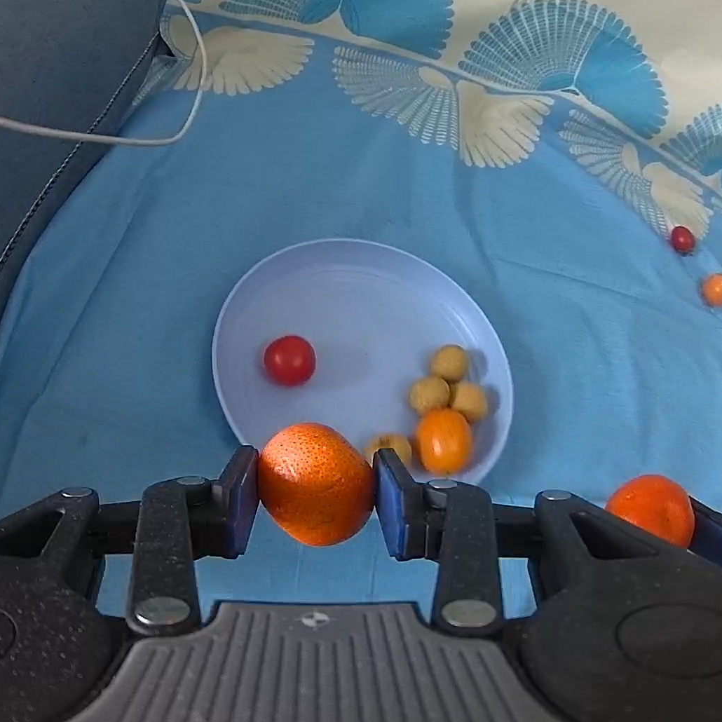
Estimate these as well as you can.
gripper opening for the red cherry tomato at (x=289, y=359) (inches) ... 1.2
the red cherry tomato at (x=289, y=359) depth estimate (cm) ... 29.9
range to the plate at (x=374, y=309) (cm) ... 35.2
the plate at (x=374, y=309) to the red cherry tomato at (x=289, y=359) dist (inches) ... 3.2
